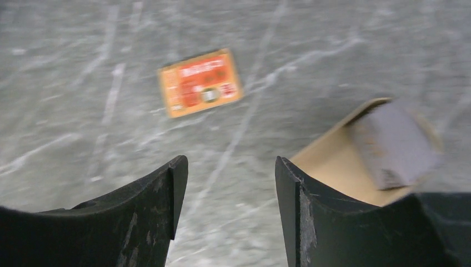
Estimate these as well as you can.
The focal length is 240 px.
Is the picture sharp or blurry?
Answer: The picture is rather blurry, with soft edges on the objects.
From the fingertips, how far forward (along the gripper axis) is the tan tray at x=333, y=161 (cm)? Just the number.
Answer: 9.2
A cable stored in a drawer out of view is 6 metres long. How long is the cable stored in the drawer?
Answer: 6 metres
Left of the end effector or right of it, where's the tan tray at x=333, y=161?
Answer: right
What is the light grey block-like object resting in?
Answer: It is resting in a tan, tray-like container.
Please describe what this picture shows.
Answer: Two dark gripper fingers point toward a grey, marbled surface that holds a flat orange item with a pale border and a tan container with a light grey object in it.
